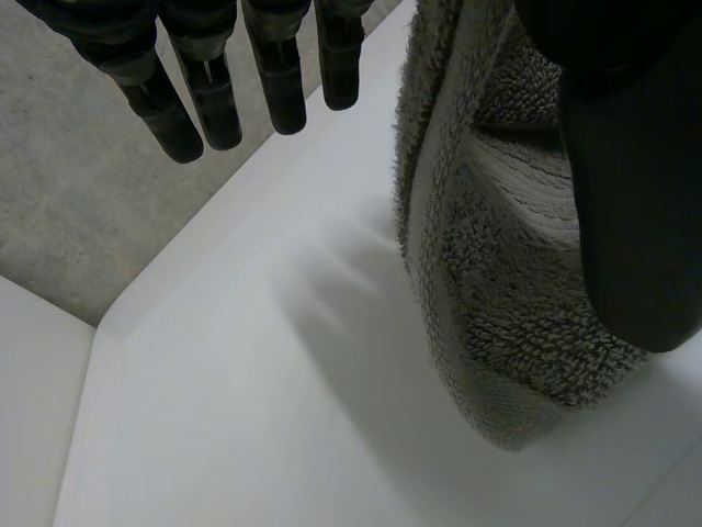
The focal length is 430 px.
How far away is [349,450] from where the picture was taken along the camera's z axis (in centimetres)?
17.0

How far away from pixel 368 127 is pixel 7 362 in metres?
0.388

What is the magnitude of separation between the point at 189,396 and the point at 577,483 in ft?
0.768

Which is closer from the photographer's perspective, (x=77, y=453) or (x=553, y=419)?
(x=553, y=419)

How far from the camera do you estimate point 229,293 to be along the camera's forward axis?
0.333m

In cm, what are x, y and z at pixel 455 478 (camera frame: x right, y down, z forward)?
(3.3, 6.8, 13.8)

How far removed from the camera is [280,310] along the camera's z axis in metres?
0.268

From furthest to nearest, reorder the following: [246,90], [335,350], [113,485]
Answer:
[246,90] > [113,485] > [335,350]

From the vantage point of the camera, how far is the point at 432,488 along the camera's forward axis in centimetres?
14.0

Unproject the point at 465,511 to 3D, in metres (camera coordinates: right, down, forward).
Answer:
(0.034, 0.074, 0.130)

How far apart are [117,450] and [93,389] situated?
0.442 feet

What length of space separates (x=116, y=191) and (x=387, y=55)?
1.163 feet

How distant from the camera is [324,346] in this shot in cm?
21.9

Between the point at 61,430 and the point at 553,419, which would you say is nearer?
the point at 553,419

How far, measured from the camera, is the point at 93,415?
1.198 feet

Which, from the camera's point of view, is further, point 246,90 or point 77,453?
point 246,90

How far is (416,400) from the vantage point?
165 mm

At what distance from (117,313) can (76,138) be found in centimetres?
20.4

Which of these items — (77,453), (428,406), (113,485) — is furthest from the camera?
(77,453)

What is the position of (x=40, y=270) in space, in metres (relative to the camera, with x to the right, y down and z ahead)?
(-0.375, 0.004, 0.513)

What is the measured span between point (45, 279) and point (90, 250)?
61mm

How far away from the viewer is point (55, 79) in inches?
17.90

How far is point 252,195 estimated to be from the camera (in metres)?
0.453
